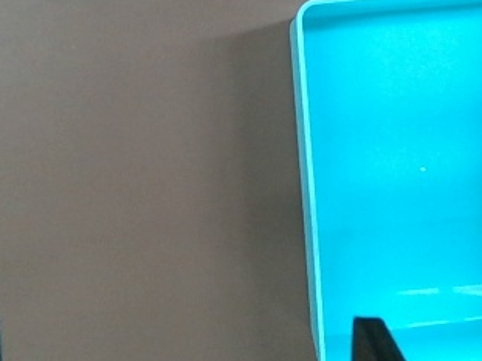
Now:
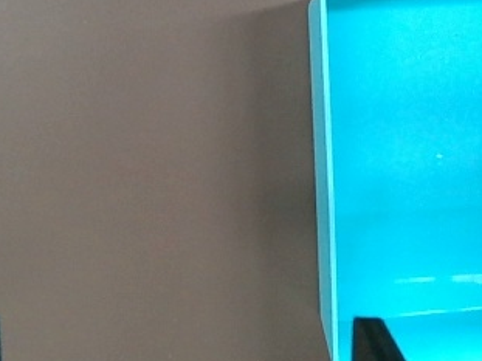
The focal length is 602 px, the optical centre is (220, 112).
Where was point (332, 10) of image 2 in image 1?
[309, 30]
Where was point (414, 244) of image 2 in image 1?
[401, 256]
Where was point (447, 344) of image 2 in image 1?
[435, 355]
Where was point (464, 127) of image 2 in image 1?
[446, 140]
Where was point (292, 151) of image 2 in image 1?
[278, 167]
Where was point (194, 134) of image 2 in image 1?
[182, 153]
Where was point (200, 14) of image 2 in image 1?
[185, 36]
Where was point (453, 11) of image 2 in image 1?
[431, 28]
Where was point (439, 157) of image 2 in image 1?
[422, 170]
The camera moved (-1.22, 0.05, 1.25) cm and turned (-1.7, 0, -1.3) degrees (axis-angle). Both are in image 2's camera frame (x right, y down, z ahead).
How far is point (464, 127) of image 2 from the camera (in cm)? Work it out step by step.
In image 1: (446, 140)
Lens distortion: small
Without the rotation = (446, 140) rotated by (1.7, 0, 1.3) degrees = (445, 127)
Parallax in x = 445 - 464 = -19 px
Pixels from centre = 445 - 220 = 225 px
Depth = (focal length * move right - pixels from centre * move ahead) / parallax = (602 * (-1.22) - 225 * 1.25) / (-19) = (-734.44 - 281.25) / (-19) = -1015.69 / (-19) = 53.5 cm
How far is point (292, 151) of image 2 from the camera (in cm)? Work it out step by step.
In image 1: (278, 167)
Lens distortion: small
Without the rotation = (278, 167) rotated by (1.7, 0, 1.3) degrees = (277, 150)
Parallax in x = 277 - 292 = -15 px
Pixels from centre = 277 - 220 = 57 px
Depth = (focal length * move right - pixels from centre * move ahead) / parallax = (602 * (-1.22) - 57 * 1.25) / (-15) = (-734.44 - 71.25) / (-15) = -805.69 / (-15) = 53.7 cm
